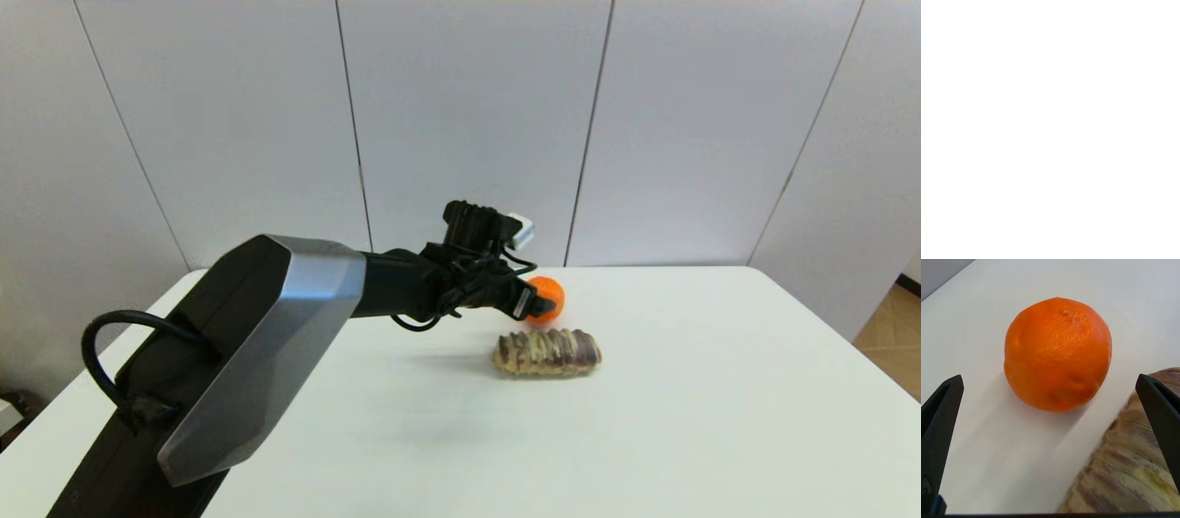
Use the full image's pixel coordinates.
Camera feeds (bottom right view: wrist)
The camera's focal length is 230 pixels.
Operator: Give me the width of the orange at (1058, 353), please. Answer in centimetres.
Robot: ~6.8 centimetres
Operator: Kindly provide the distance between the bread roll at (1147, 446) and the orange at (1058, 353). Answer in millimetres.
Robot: ~79 millimetres
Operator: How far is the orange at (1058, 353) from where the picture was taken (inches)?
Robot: ~5.2 inches
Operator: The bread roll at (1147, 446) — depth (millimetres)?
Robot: ~142 millimetres
